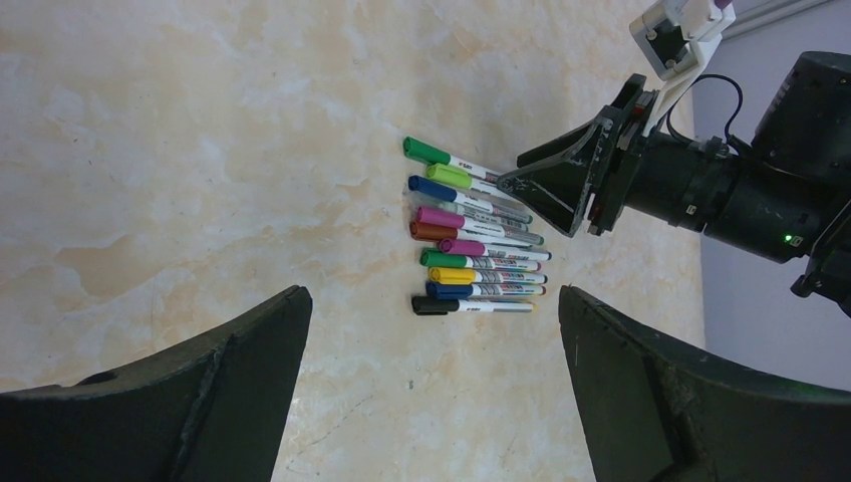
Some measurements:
**Is the green cap at [417, 150] inside 30 centimeters of the manipulator's finger tips?
Options: Yes | No**
Yes

**What's the z-distance of the lime-green cap at [445, 175] from the camera?
Options: 55 centimeters | 21 centimeters | 34 centimeters | 89 centimeters**
34 centimeters

**How far to the side of the end effector does the lime-green cap at [445, 175] lie (cm)? No need to be exact.**
1 centimeter to the right

